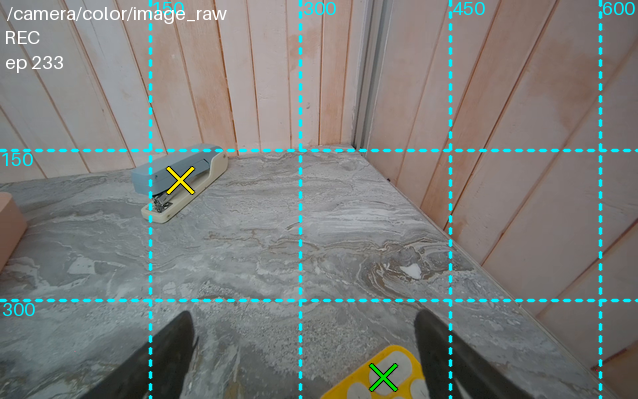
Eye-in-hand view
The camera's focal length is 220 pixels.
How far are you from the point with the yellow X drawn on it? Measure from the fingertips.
28.1 cm
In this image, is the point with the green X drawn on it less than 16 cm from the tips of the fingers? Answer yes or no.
Yes
